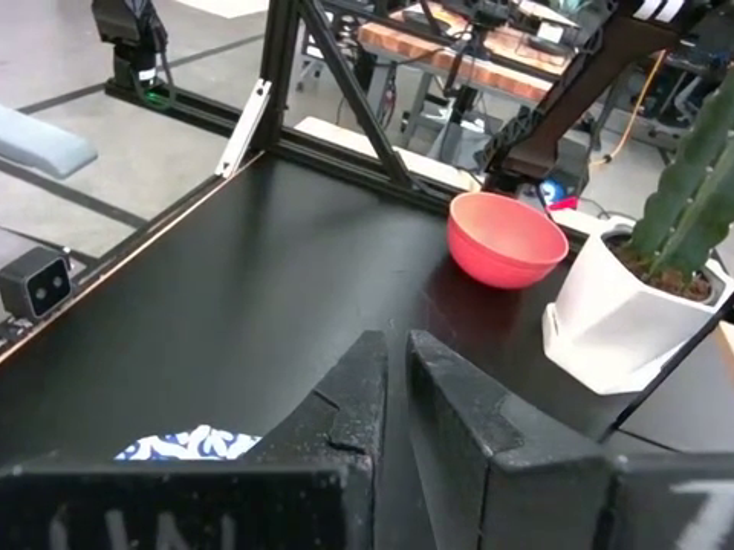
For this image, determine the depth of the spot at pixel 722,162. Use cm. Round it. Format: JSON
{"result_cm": 40}
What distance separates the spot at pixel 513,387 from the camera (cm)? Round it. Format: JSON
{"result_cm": 50}
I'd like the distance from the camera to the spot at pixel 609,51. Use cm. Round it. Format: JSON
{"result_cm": 50}
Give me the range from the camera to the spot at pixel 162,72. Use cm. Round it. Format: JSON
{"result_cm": 82}
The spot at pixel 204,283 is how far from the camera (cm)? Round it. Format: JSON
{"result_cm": 51}
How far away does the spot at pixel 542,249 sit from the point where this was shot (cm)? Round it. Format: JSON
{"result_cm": 63}
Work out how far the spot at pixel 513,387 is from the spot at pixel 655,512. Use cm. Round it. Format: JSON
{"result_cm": 48}
